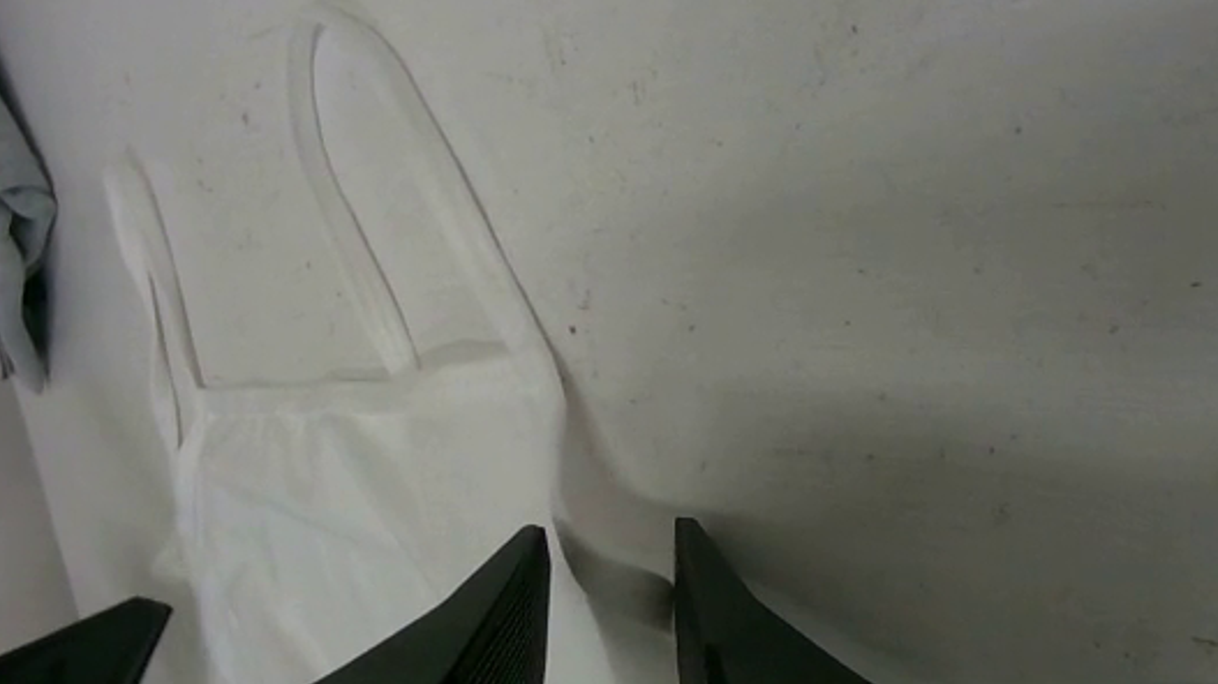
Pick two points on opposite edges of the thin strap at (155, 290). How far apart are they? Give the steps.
Actual size: about 9.8 cm
Endpoints: (125, 159), (187, 429)
Size in pixels = sqrt((187 - 125)^2 + (429 - 159)^2) = 277 px
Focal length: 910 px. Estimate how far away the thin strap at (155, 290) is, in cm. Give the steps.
Distance from the camera = focal length * actual size / size in pixels = 910 * 9.8 / 277 = 32.2 cm
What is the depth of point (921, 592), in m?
0.121
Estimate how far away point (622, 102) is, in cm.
13.9
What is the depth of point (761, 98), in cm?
12.0
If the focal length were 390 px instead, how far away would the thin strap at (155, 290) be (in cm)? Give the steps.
Distance from the camera = focal length * actual size / size in pixels = 390 * 9.8 / 277 = 13.8 cm
